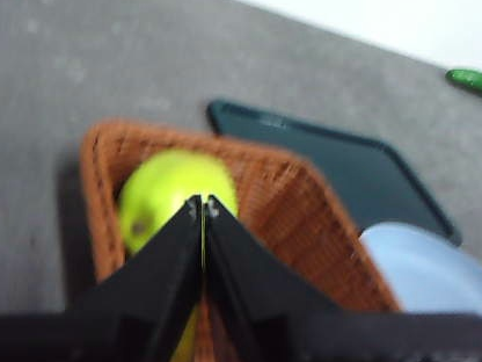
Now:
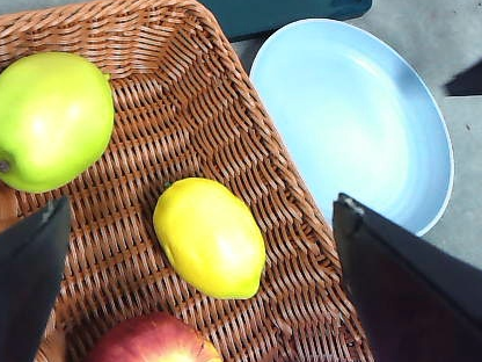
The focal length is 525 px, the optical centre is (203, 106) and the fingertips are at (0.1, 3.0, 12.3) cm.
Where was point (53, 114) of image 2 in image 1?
[191, 187]
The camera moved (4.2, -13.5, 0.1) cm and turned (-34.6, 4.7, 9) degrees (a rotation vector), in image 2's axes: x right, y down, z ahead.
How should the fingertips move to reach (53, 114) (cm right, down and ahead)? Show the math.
Match in image 1: (191, 187)
Lens distortion: small
Corrected for the turn = (191, 187) rotated by (34.6, -4.7, -9) degrees = (130, -142)
Disparity in y = -142 − 114 = -256 px
Pixels from centre = -142 − 106 = -248 px
Depth = (focal length × move down − pixels from centre × move ahead) / disparity = (525 × (-13.5) − (-248) × 0.1) / (-256) = (-7087.5 − (-24.8)) / (-256) = -7062.7 / (-256) = 27.6 cm
Right of the camera = (x − centre x) × depth / focal length = (53 − 203) × 27.6 / 525 = -7.9 cm
Down from the camera = (y − centre y) × depth / focal length = (114 − 106) × 27.6 / 525 = 0.4 cm
Offset = (right, down, depth) − fingertips = (-7.9, 0.4, 27.6) − (0.1, 3.0, 12.3) = (-8.0, -2.6, 15.3) cm
Between the fingers? no
